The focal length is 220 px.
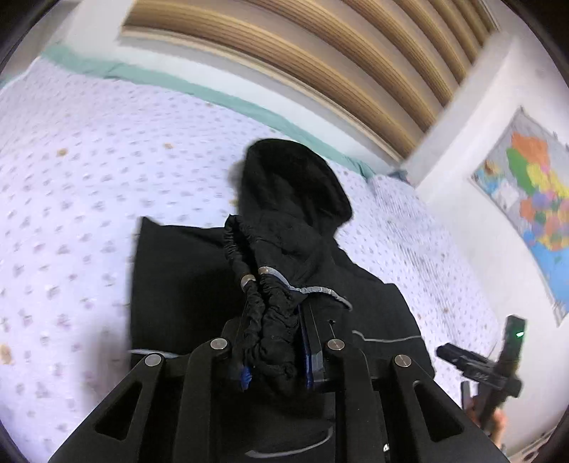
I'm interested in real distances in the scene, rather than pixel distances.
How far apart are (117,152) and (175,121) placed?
19.7cm

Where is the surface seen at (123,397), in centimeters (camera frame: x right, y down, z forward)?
(-5.0, 4.9, 4.3)

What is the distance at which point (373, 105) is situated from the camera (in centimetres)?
74.0

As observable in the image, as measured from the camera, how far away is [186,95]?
51.5cm

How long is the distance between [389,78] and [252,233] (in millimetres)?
969

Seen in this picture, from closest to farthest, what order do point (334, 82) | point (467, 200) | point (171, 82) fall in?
1. point (171, 82)
2. point (334, 82)
3. point (467, 200)

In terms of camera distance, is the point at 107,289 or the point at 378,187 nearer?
the point at 107,289

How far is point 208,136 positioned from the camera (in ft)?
1.50

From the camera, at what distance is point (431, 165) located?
0.87m

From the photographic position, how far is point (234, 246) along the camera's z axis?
12.7 cm

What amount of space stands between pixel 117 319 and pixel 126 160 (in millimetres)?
266

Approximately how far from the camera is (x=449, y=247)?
2.250 feet

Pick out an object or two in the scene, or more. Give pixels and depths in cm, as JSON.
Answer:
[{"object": "elastic cuff", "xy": [269, 313], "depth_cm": 9.2}]

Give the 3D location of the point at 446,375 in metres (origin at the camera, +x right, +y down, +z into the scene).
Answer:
(0.442, 0.352, 0.384)

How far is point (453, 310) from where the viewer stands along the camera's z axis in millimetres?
538

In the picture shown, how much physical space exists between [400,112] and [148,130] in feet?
3.25

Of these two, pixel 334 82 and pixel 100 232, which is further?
pixel 334 82

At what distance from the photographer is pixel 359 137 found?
0.87 metres
